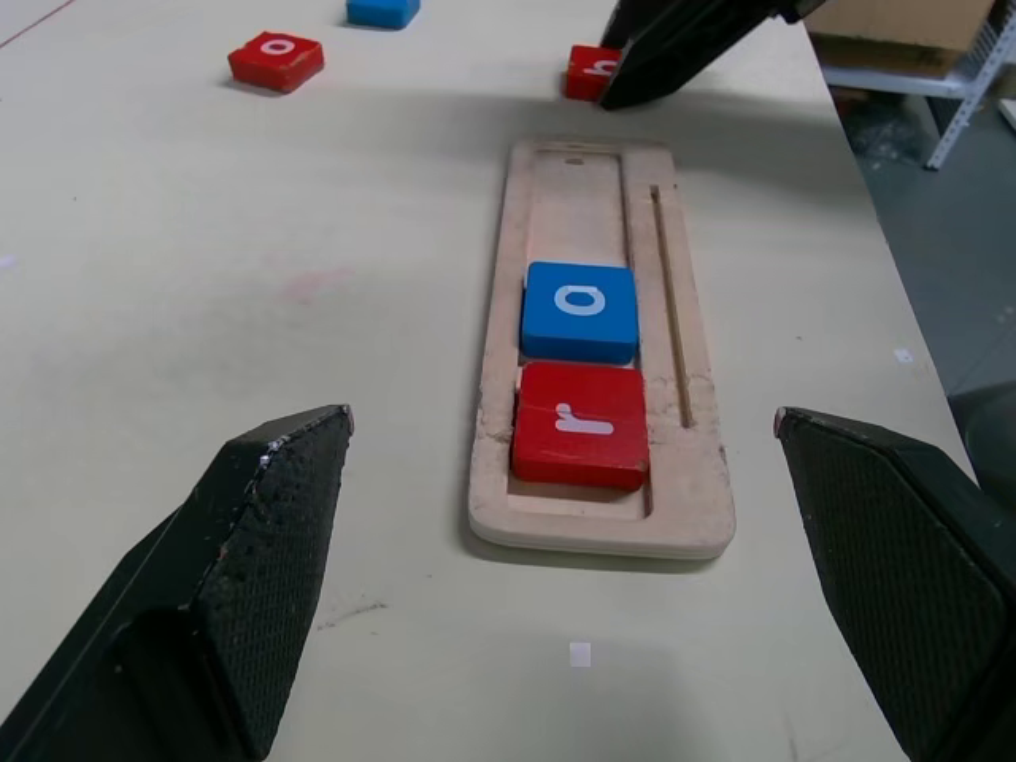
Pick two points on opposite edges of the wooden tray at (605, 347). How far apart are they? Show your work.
True size ≈ 6.4 cm
Opposite edges: (486, 340), (705, 353)
Size in the image = √((705 - 486)² + (353 - 340)²) = 219 px
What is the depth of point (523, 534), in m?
0.145
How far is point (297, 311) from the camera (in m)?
0.197
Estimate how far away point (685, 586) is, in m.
0.143
